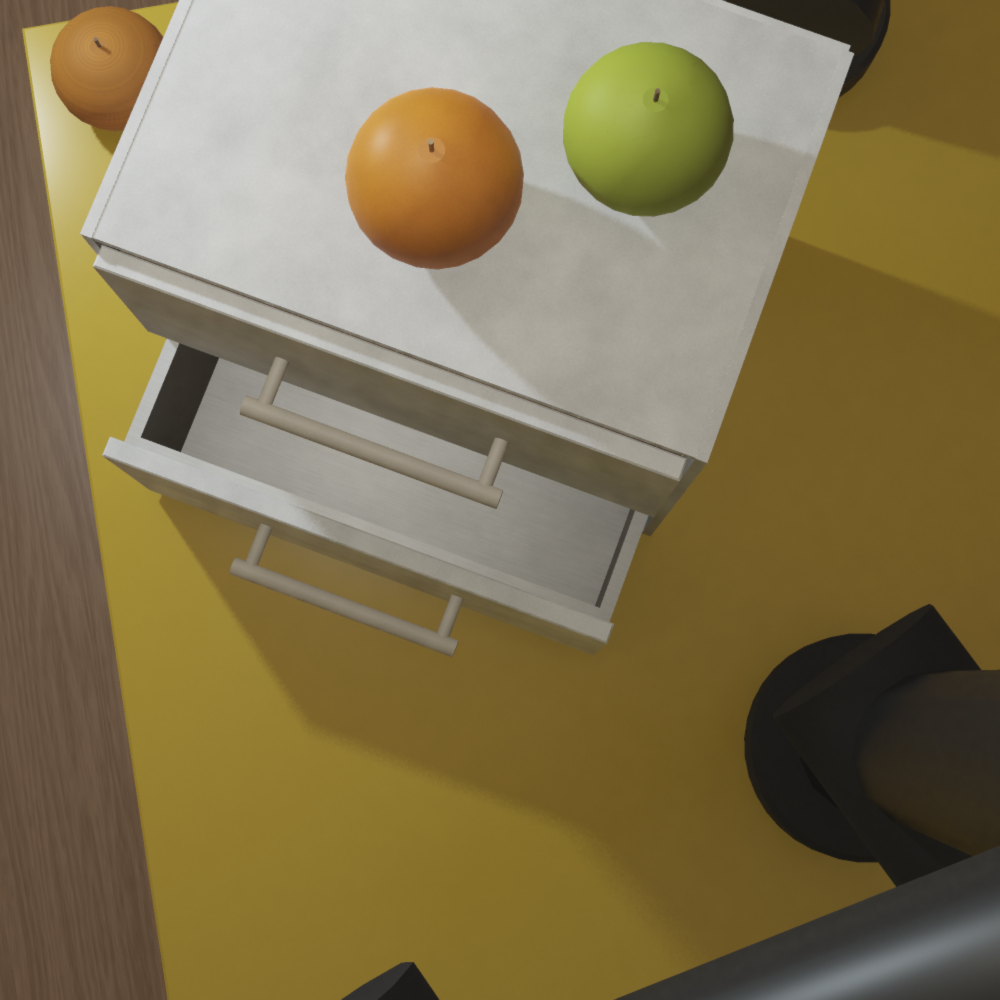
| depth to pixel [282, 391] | 1.071 metres |
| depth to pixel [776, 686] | 1.018 metres |
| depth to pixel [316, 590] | 0.984 metres |
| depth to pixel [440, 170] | 0.725 metres |
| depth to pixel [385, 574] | 1.025 metres |
